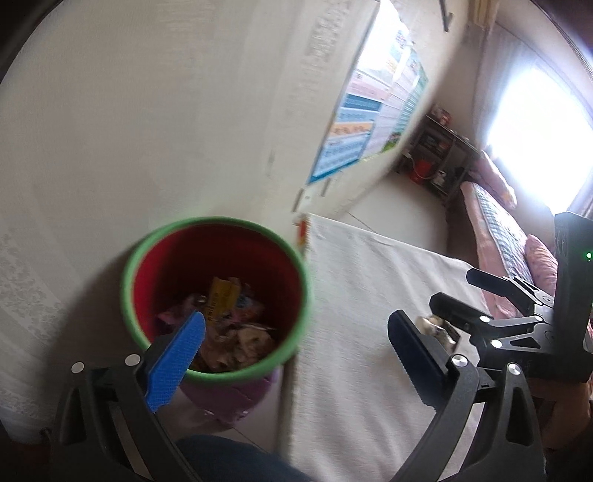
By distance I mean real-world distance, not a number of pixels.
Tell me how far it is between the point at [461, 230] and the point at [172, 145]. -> 179 centimeters.
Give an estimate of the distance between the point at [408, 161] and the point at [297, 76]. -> 223 centimeters.
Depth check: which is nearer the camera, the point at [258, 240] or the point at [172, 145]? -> The point at [172, 145].
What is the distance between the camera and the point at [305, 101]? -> 37 centimeters.
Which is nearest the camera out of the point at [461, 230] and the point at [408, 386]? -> The point at [408, 386].
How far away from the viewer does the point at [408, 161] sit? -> 208 centimeters.
